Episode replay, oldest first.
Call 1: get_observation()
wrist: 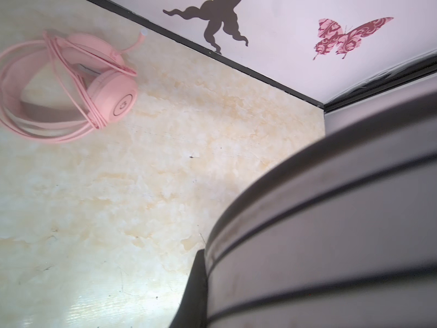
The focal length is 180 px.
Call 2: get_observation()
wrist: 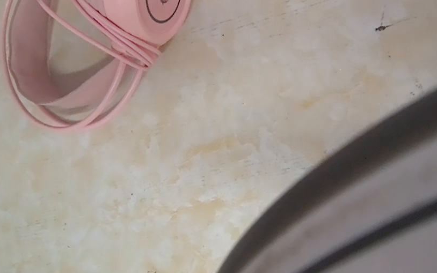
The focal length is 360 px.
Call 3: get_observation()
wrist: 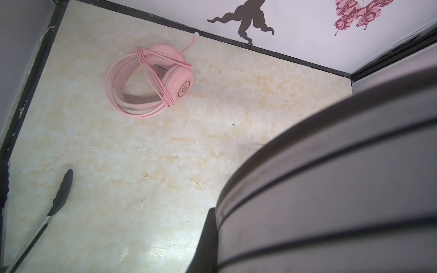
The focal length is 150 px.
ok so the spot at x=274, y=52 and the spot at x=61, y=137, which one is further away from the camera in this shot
The spot at x=274, y=52
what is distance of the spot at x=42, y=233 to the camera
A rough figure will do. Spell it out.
Thirty-four centimetres
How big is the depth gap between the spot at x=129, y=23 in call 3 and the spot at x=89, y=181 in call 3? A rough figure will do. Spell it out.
Eleven centimetres
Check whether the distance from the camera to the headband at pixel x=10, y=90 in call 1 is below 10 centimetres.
No
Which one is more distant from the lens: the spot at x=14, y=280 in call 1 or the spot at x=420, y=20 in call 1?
The spot at x=420, y=20 in call 1
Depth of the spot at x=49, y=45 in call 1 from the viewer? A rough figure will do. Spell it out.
Twenty-nine centimetres
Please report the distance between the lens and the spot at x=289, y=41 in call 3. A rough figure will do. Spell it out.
Sixty-one centimetres
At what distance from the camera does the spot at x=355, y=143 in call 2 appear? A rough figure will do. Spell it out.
Seven centimetres
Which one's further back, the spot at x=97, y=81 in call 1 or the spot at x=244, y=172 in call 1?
The spot at x=244, y=172 in call 1
